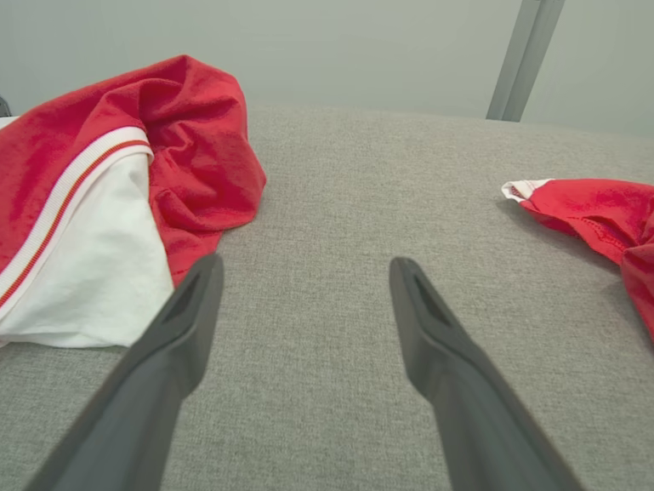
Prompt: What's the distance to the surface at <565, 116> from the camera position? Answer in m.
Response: About 0.820 meters

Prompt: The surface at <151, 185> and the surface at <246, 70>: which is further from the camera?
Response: The surface at <246, 70>

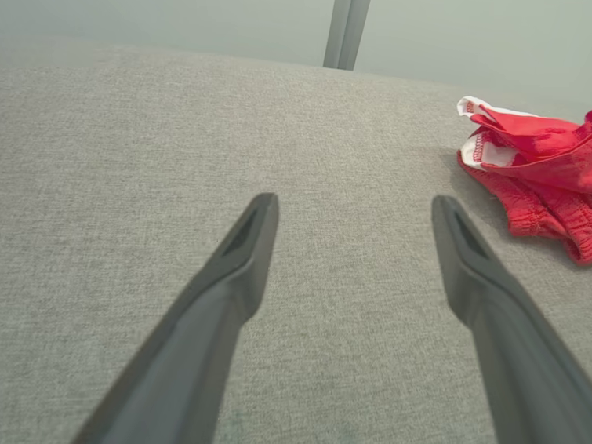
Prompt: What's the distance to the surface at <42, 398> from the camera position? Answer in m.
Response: About 0.160 meters

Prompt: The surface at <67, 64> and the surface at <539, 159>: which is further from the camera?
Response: The surface at <67, 64>

